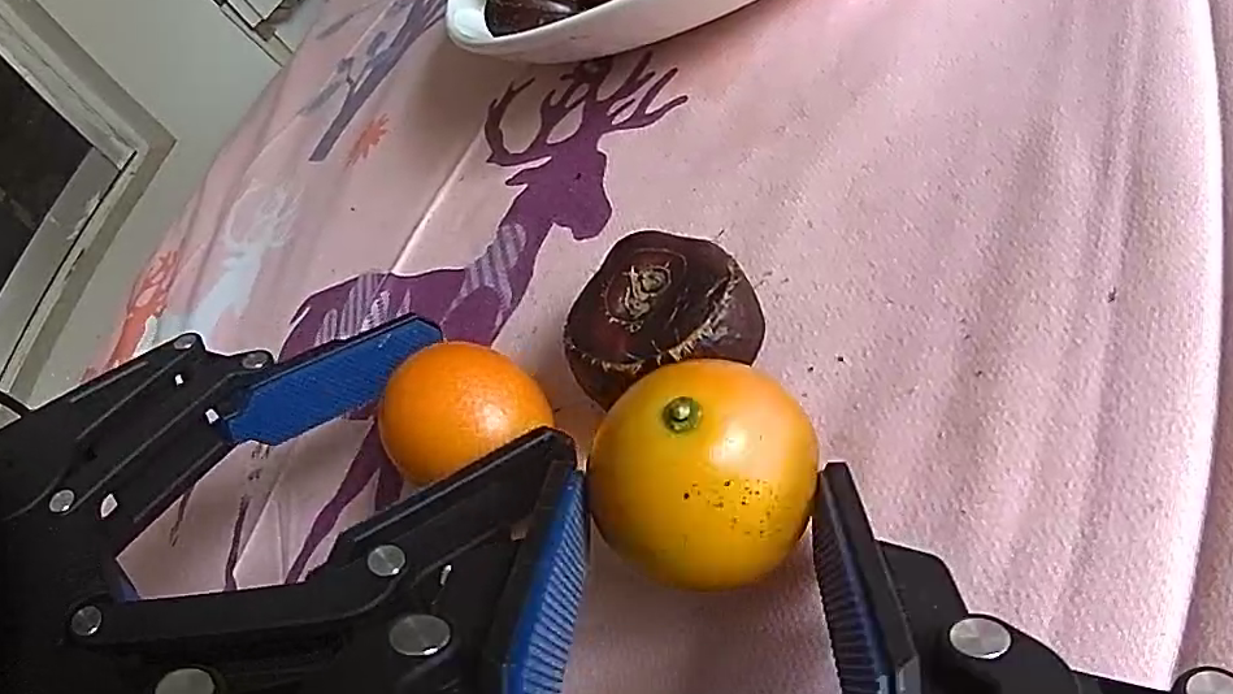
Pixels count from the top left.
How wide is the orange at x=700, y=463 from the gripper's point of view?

It measures about 3.3 centimeters.

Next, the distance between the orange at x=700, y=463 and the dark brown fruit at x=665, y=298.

Around 5.8 centimeters, point to point.

